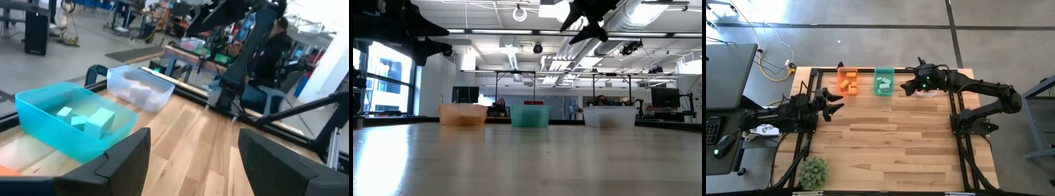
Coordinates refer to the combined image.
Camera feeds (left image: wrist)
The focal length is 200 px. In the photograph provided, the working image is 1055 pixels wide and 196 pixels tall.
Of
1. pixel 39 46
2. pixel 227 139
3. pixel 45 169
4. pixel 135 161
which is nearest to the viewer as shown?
pixel 135 161

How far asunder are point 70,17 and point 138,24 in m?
1.601

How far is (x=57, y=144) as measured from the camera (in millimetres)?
345

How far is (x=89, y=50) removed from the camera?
3795mm

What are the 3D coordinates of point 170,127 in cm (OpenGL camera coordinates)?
(-1.1, -7.9, -54.1)

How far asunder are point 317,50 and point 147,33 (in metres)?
3.894

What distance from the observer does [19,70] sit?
2.312m

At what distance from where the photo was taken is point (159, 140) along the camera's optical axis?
47.2 centimetres

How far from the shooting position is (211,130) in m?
0.596

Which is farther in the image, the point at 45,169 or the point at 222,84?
the point at 222,84

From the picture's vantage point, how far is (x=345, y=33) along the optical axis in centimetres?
337.2

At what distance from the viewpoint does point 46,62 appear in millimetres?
2732

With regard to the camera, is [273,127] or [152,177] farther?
[273,127]

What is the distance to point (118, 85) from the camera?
59.1cm

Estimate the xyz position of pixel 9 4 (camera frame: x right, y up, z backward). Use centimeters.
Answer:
(-226.2, 128.2, -287.0)

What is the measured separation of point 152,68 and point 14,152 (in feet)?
7.937

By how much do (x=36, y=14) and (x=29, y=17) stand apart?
0.096 meters
